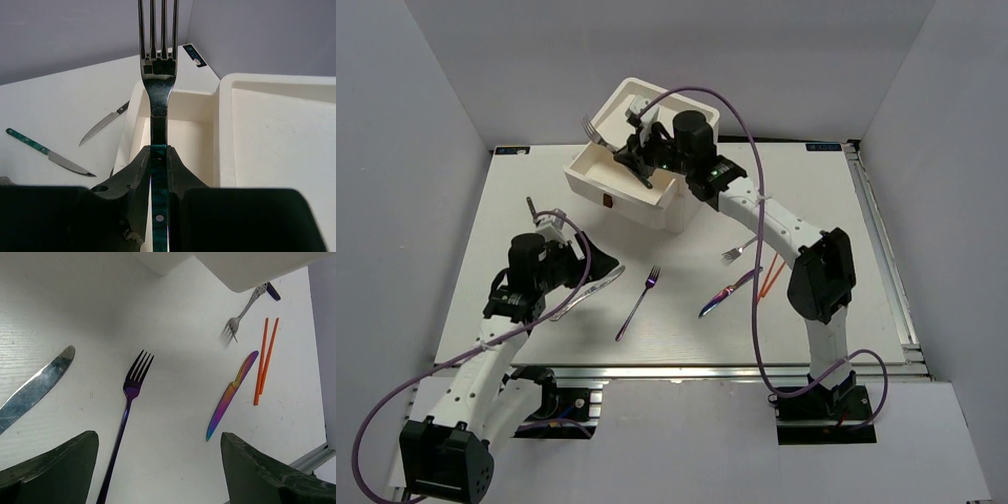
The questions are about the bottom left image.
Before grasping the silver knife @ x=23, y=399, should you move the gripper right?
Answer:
Nope
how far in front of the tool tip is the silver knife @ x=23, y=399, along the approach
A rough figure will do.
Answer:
8 cm
